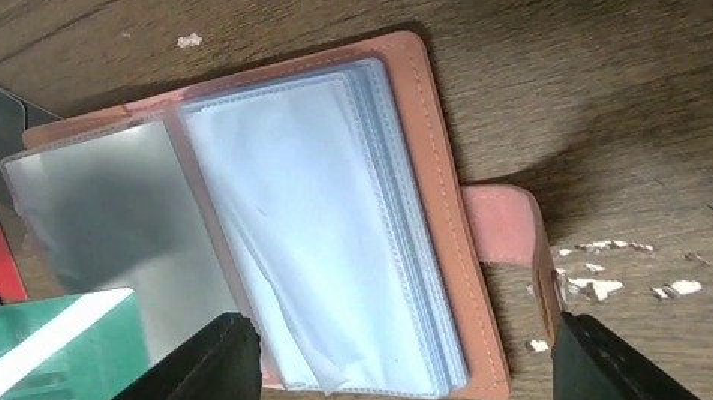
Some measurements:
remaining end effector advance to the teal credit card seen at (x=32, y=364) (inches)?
The teal credit card seen at (x=32, y=364) is 1.5 in ahead.
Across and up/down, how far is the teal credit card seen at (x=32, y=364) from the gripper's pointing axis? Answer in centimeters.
The in-plane displacement from the gripper axis to the teal credit card seen at (x=32, y=364) amounts to 9.6 cm to the left and 4.4 cm down.
